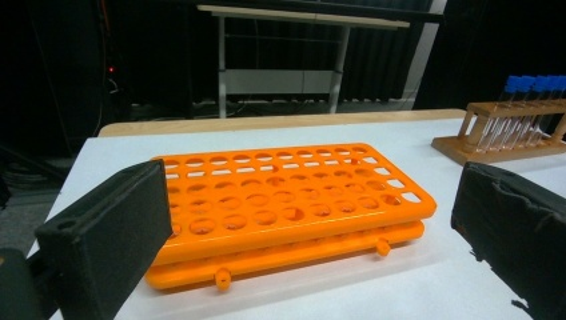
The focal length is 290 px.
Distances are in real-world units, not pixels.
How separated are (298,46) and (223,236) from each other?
2018 millimetres

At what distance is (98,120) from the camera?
4.284ft

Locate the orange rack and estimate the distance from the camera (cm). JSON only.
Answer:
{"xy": [287, 200], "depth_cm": 24.1}

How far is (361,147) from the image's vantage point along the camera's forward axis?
0.337 m

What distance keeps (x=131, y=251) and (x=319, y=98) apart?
241.8 cm

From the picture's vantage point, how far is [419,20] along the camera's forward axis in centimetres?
133.1

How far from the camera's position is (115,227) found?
6.4cm

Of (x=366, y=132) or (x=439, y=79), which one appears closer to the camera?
(x=366, y=132)

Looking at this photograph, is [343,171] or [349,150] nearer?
[343,171]

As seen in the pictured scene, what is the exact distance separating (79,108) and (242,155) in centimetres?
127.1

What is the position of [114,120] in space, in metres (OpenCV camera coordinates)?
(-0.821, -0.195, 1.400)

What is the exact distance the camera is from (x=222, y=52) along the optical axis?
1.595 metres

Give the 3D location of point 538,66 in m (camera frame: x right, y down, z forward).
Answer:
(0.977, -0.363, 1.101)

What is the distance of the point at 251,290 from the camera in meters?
0.217

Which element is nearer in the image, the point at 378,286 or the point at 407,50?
the point at 378,286

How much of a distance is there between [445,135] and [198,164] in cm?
44.4

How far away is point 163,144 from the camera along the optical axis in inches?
15.54

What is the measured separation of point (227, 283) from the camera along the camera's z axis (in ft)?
0.669
